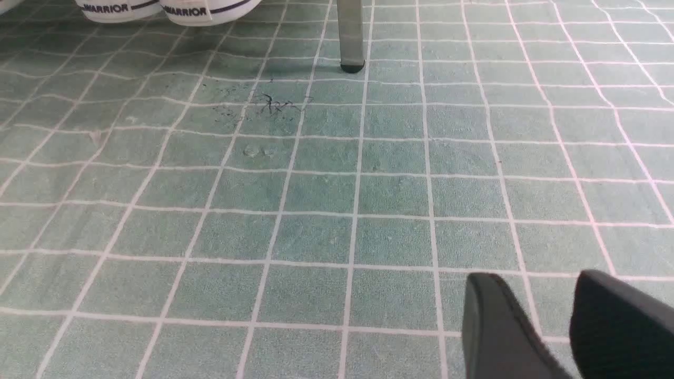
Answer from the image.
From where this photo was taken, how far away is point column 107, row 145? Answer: I'd estimate 36.7 cm.
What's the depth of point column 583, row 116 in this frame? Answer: Its depth is about 35.7 cm.
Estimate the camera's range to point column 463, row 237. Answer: 28.1 cm.
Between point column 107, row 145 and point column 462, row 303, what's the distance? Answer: It comes to 28.4 cm.
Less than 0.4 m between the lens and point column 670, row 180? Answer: Yes.
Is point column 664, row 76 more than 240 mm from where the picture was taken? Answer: Yes.
